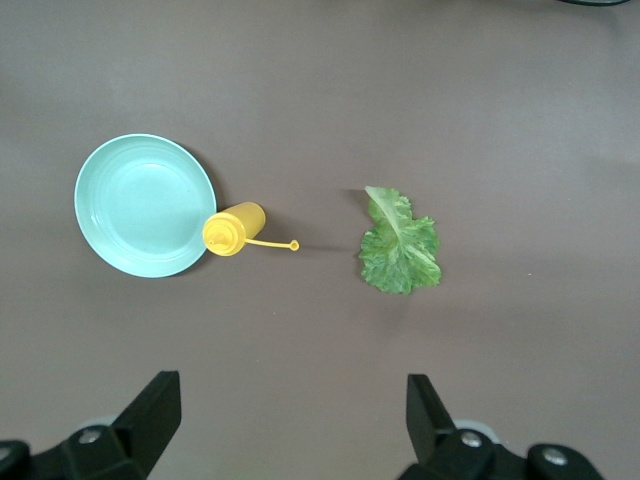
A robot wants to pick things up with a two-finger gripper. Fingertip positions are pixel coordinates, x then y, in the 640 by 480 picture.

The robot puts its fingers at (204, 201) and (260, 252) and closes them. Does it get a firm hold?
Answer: Yes

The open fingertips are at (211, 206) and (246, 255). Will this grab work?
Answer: Yes

